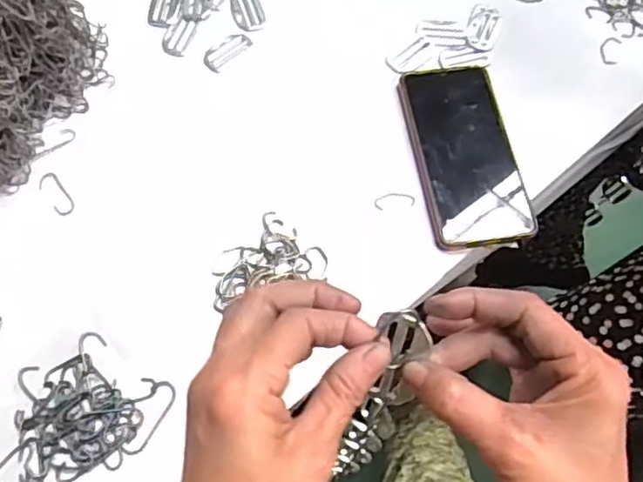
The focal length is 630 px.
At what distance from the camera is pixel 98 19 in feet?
1.85

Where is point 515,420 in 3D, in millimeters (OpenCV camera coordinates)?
(77, 72, 251)

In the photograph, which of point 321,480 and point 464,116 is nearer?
point 321,480

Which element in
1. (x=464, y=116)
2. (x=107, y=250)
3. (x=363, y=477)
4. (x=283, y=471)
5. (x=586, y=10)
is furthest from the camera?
(x=363, y=477)

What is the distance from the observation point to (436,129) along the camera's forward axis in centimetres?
52.3

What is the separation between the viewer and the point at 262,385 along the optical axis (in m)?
0.24

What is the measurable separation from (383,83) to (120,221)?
0.835ft

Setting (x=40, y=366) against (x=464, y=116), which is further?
(x=464, y=116)

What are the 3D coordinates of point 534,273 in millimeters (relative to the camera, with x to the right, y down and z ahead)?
(371, 57, 1093)

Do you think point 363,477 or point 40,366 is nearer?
point 40,366

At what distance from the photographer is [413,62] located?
1.860 feet

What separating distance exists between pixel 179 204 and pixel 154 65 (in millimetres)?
141

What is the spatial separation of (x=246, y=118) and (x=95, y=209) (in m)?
0.15

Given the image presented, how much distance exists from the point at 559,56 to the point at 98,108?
41.5 cm

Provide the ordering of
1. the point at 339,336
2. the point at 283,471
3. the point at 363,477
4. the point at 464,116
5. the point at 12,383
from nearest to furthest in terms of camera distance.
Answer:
the point at 283,471 → the point at 339,336 → the point at 12,383 → the point at 464,116 → the point at 363,477

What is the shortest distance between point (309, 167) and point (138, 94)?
0.16 m

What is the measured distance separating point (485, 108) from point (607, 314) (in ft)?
0.79

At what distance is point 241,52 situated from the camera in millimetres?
567

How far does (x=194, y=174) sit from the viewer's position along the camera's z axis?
20.25 inches

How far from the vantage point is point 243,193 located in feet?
1.66

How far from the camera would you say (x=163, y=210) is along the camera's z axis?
1.639ft

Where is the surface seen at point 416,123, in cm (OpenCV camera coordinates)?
(7.9, -9.9, 52.8)

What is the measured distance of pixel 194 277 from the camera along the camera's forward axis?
476 mm
